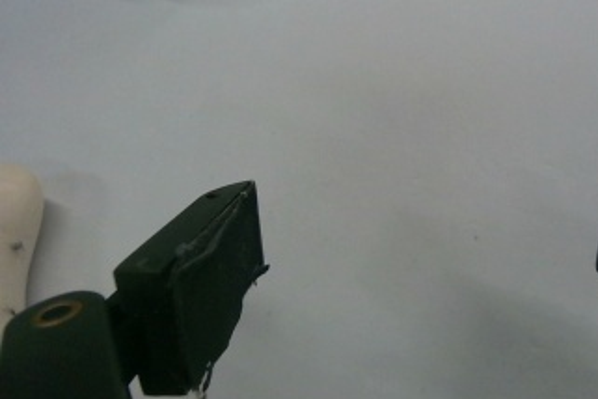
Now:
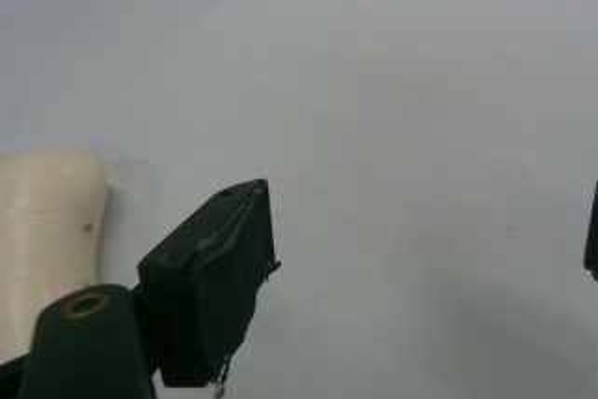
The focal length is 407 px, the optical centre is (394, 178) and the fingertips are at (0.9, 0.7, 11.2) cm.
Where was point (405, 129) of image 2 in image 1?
[379, 139]
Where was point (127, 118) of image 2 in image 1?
[74, 131]
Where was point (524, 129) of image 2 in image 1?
[511, 137]
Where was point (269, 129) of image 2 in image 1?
[228, 141]
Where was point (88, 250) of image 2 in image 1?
[15, 272]
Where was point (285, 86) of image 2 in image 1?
[248, 97]
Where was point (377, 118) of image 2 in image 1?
[348, 128]
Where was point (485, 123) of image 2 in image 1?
[468, 132]
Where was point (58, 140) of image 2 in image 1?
out of view
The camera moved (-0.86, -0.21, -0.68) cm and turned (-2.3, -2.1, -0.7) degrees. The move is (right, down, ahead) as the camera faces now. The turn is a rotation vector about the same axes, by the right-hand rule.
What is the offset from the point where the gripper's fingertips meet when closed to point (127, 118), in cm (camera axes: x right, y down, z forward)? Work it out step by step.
Same point in image 1: (74, 131)
Lens distortion: small
Without the rotation = (74, 131) rotated by (2.3, 2.1, 0.7) degrees = (96, 112)
Parallax in x = 96 - 127 = -31 px
Pixels from centre = 96 - 394 = -298 px
Depth = (focal length * move right - pixels from centre * move ahead) / parallax = (407 * (-0.86) - (-298) * (-0.68)) / (-31) = (-350.02 - 202.64) / (-31) = -552.66 / (-31) = 17.8 cm
Right of the camera = (x - centre x) * depth / focal length = (127 - 394) * 17.8 / 407 = -11.7 cm
Down from the camera = (y - centre y) * depth / focal length = (118 - 178) * 17.8 / 407 = -2.6 cm
From the fingertips = (right, down, depth) - fingertips = (-11.7, -2.6, 17.8) - (0.9, 0.7, 11.2) = (-12.6, -3.3, 6.6) cm
Between the fingers? no
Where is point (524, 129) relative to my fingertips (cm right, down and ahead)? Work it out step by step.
Same point in image 1: (511, 137)
Lens distortion: small
Without the rotation = (511, 137) rotated by (2.3, 2.1, 0.7) degrees = (529, 121)
Parallax in y = 121 - 129 = -8 px, too small to triangulate
Estimated depth ~ 17.5 cm
Right of the camera = (x - centre x) * depth / focal length = (524 - 394) * 17.5 / 407 = 5.6 cm
Down from the camera = (y - centre y) * depth / focal length = (129 - 178) * 17.5 / 407 = -2.1 cm
From the fingertips = (right, down, depth) - fingertips = (5.6, -2.1, 17.5) - (0.9, 0.7, 11.2) = (4.7, -2.8, 6.3) cm
Between the fingers? no
